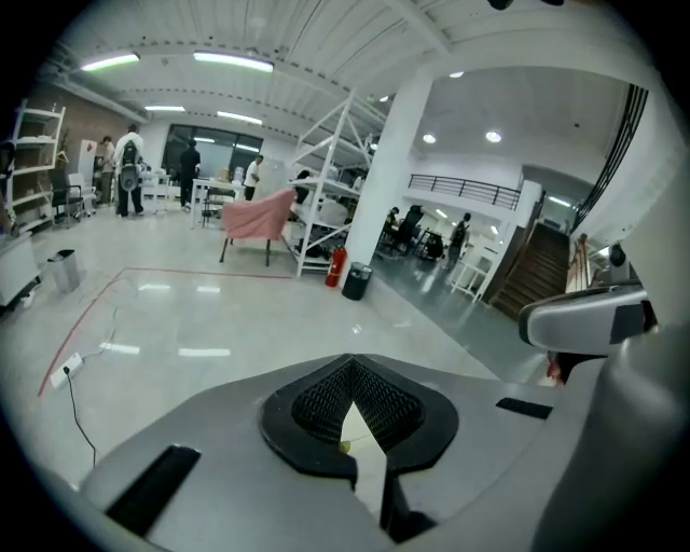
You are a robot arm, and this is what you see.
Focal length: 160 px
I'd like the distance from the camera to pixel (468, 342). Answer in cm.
92.2 cm
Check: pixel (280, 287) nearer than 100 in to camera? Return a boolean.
true
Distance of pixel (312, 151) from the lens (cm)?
167.6 cm
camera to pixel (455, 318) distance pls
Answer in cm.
120.8 cm
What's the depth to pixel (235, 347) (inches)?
27.7 in
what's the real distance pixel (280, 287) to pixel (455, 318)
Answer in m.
1.521 m
